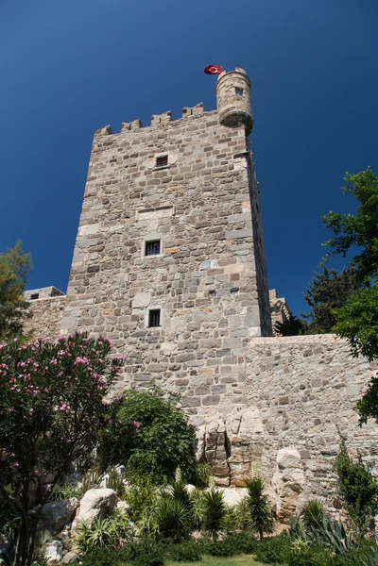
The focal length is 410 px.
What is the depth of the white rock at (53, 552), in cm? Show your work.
Edges: (53, 540), (53, 563)
Physical span ≈ 36.6 cm
Apparent span = 563 - 540 = 23 px
Depth = focal length * physical span / apparent span = 410 * 36.6 / 23 = 652.4 cm
